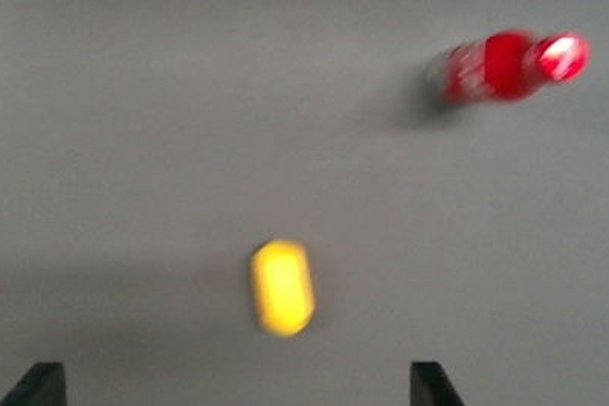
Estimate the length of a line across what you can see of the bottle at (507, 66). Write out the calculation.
Actual size ≈ 4.7 cm
Opposite edges: (505, 31), (510, 100)
Size in the image = √((510 − 505)² + (100 − 31)²) = 69 px
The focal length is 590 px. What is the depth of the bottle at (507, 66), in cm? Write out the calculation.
Distance = focal length × actual size / size in the image = 590 × 4.7 / 69 = 40.2 cm
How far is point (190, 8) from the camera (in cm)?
51.3
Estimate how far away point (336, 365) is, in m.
0.547
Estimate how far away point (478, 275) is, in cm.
54.5
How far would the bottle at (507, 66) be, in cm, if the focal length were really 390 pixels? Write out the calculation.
Distance = focal length × actual size / size in the image = 390 × 4.7 / 69 = 26.6 cm
